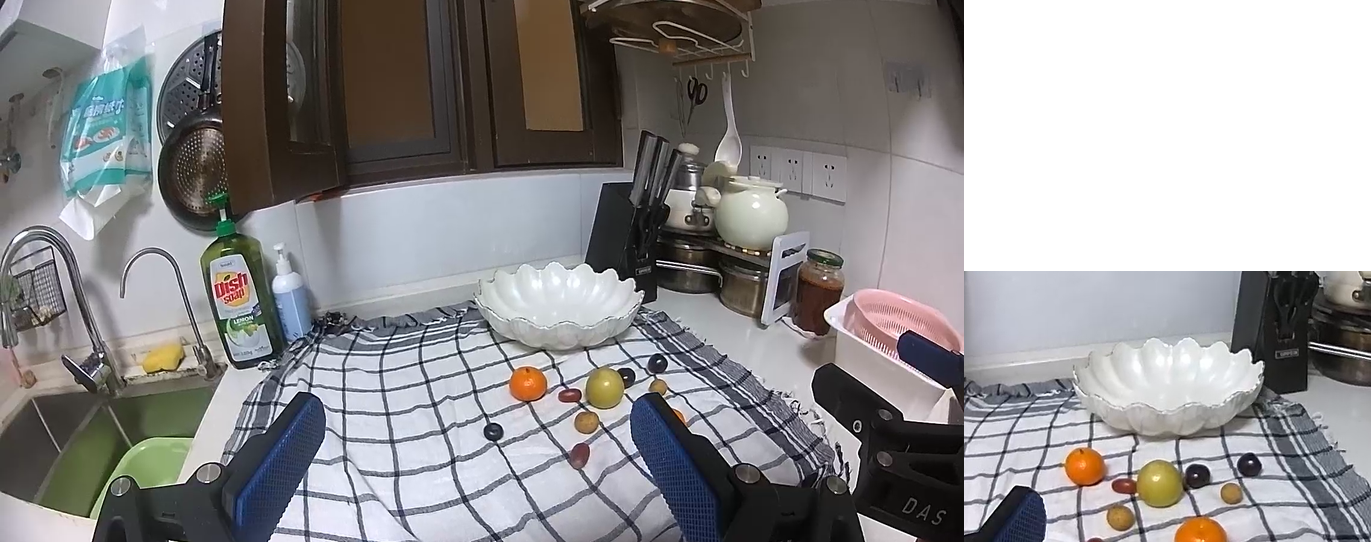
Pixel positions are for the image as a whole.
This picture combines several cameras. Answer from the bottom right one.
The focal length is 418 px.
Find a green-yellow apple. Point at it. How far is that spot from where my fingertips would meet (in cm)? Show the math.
Where the fingertips would meet: at (1219, 479), depth ~ 12.9 cm
Green-yellow apple: at (1159, 482), depth ~ 40.2 cm
Forward = object depth - fingertip depth = 40.2 - 12.9 = 27.3 cm
Right of the fingertips ~ -5.8 cm
Down from the fingertips ~ 8.1 cm
Distance = sqrt(forward**2 + right**2 + down**2) = sqrt(27.3**2 + (-5.8)**2 + 8.1**2) = 29.1 cm
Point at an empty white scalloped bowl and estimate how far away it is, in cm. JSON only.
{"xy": [1168, 383], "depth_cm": 70.0}
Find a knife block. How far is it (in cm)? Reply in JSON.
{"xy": [1277, 326], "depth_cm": 65.5}
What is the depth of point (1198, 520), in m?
0.343
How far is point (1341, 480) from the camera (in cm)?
44.8
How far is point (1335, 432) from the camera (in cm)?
56.2
